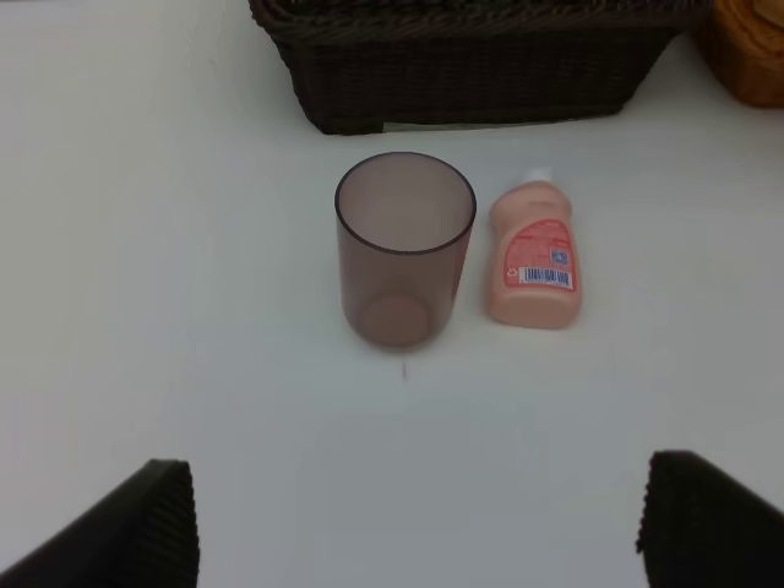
From the tips of the fingers, how far is it to the mauve cup at (404, 245)?
10.0 in away.

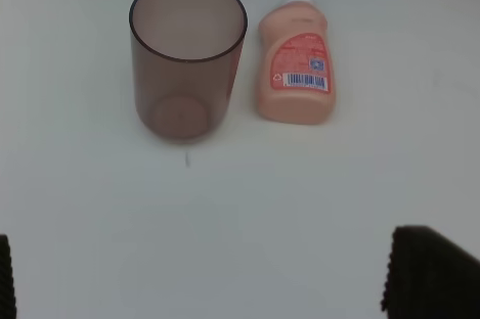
From the tips of the fingers, how far is it to the mauve cup at (187, 59)?
8.8 in away.

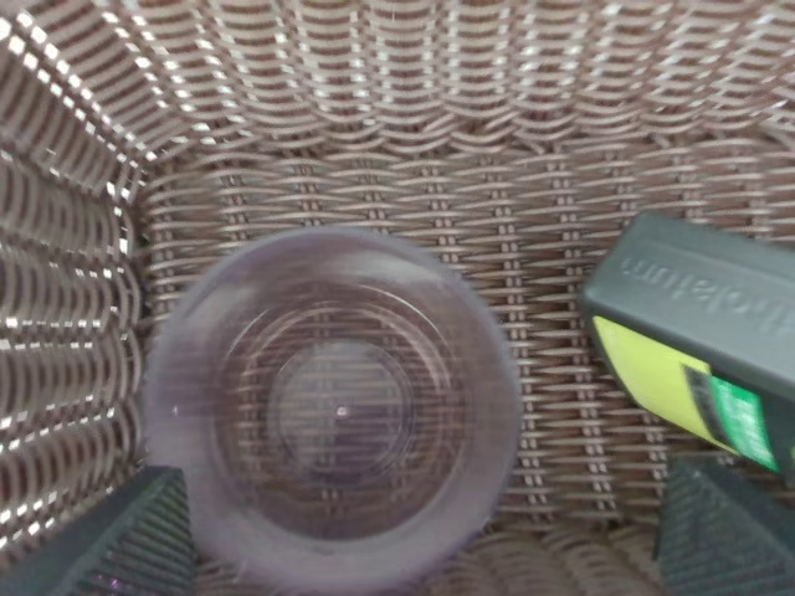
From the tips of the fingers, how far is it to the dark green black-capped bottle at (690, 343)?
3.8 in away.

